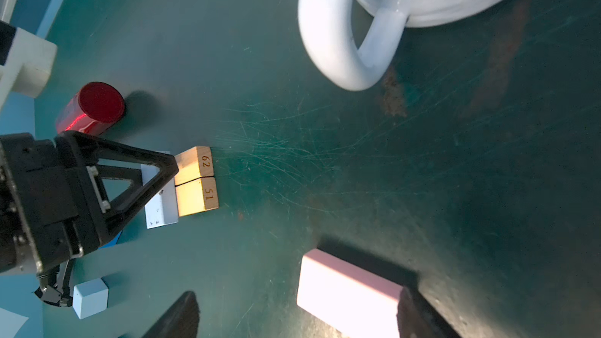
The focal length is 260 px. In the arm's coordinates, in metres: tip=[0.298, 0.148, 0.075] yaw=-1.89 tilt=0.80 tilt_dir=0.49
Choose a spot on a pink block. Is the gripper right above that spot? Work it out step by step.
Pink block: at (350, 303)
Spot straight below the gripper: (355, 255)
Error right in the image ≈ 0.003 m
Error up in the image ≈ -0.019 m
Image right, in the arm's axes = (cos(yaw), sin(yaw)) = (cos(-1.89), sin(-1.89)) = (-0.314, -0.949)
Image up, in the arm's axes = (-sin(yaw), cos(yaw)) = (0.949, -0.314)
Move = error right × image right + error up × image up = 0.003 × (-0.314, -0.949) + (-0.019) × (0.949, -0.314) = (-0.019, 0.003) m
Goal = tip + move = (0.298, 0.148) + (-0.019, 0.003) = (0.279, 0.151) m
Length of the move = √((-0.019)² + 0.003²) = 0.019 m
Lined up (within 0.02 m)? 0.019 < 0.02, so yes
